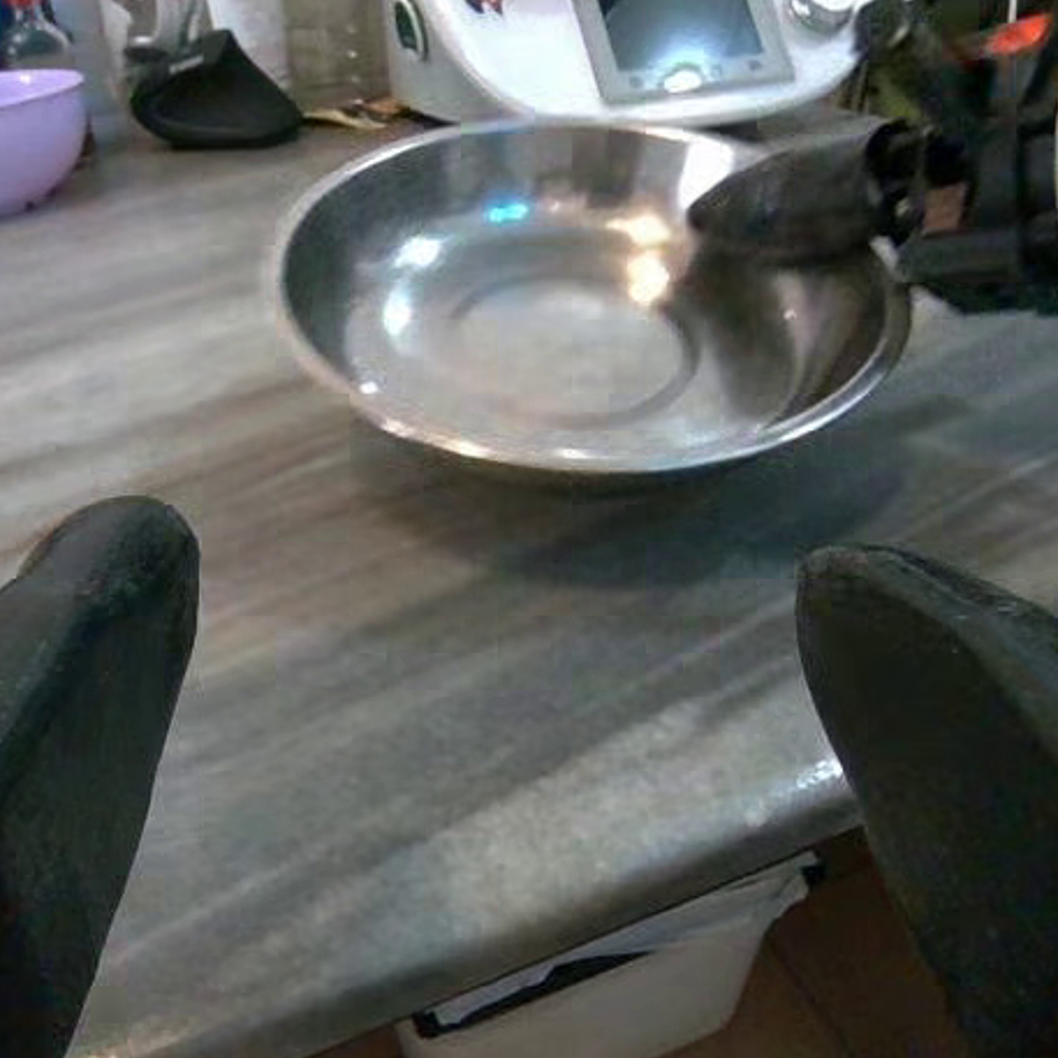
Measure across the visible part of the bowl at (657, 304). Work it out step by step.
Physical size ≈ 14.9 cm
Endpoints: (271, 281), (908, 319)
Apparent size = √((908 − 271)² + (319 − 281)²) = 638 px
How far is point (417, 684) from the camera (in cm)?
18.3
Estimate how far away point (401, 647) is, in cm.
19.3
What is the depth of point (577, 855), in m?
0.150
